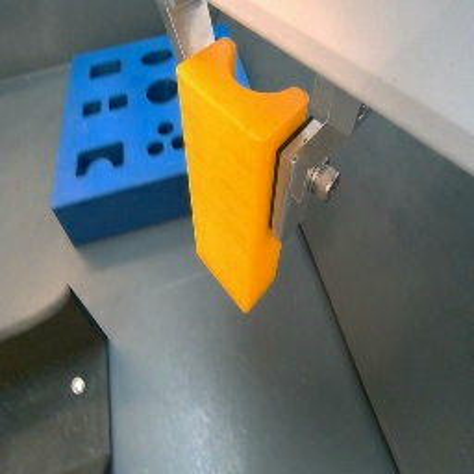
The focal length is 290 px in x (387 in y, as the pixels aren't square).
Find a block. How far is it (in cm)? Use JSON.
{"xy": [97, 162], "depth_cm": 30.8}
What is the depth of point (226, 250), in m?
0.159
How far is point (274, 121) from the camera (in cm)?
10.5
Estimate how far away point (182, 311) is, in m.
0.280
